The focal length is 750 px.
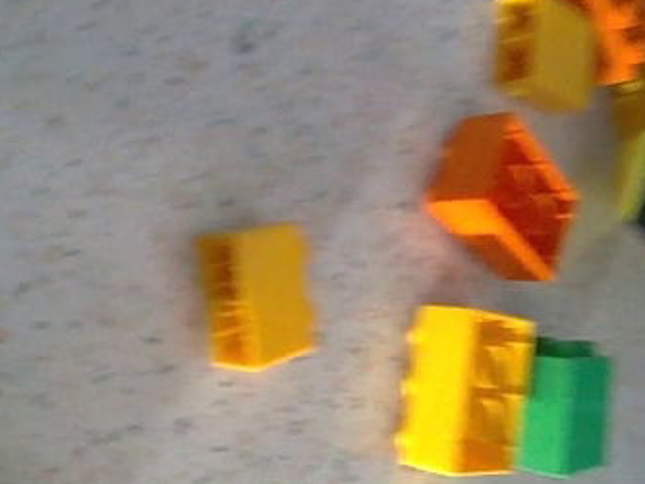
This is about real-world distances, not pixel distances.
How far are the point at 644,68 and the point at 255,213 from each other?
0.662 feet

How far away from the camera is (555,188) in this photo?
0.244 m

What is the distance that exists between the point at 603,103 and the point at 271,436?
0.681 feet

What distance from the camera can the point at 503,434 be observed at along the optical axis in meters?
0.223

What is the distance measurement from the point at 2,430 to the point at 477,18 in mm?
192

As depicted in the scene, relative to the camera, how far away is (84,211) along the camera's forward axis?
0.513 ft

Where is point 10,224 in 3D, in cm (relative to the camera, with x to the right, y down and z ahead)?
(-6.0, -0.3, 14.6)

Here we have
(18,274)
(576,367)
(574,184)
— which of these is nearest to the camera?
(18,274)

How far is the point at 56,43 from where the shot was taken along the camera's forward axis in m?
0.153

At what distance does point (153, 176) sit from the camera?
168 mm

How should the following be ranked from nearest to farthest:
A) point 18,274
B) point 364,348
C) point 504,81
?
point 18,274, point 364,348, point 504,81

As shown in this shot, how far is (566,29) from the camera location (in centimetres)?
26.2

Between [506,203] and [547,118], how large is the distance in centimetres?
7.4

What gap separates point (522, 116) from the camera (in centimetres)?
27.1

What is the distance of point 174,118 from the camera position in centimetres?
17.2

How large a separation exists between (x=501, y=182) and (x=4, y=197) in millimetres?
137

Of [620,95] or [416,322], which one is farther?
[620,95]

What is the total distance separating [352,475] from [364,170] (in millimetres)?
87

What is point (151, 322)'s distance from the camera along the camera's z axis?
0.166 m

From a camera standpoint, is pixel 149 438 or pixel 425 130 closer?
pixel 149 438

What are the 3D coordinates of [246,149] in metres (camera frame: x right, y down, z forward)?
(-0.018, -0.022, 0.186)

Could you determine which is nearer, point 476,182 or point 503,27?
point 476,182

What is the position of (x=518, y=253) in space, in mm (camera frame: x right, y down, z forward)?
(60, 4, 231)
